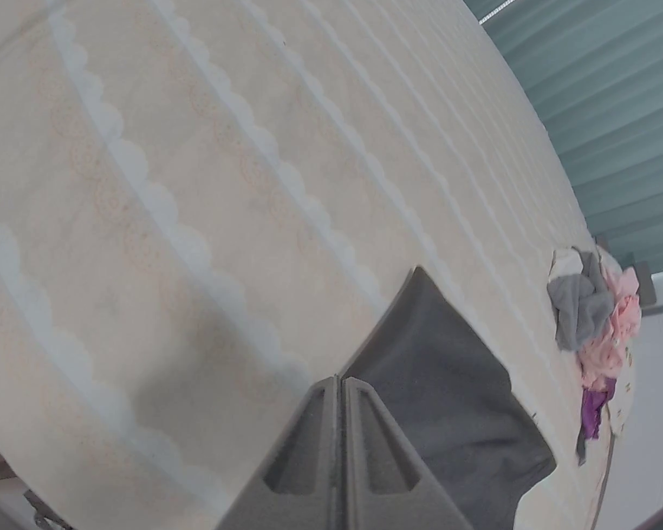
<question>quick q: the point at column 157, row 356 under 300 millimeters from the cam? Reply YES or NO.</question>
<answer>YES</answer>
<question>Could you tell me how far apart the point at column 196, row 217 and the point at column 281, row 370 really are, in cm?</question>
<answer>9.3 centimeters or so.</answer>
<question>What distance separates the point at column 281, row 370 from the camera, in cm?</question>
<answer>I'd estimate 14.9 centimeters.</answer>
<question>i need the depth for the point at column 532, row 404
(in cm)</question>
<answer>It's about 31.0 centimeters away.</answer>
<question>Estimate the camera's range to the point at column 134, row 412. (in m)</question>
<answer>Maybe 0.105 meters.</answer>
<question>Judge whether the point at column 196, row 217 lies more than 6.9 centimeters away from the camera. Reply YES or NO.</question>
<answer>YES</answer>
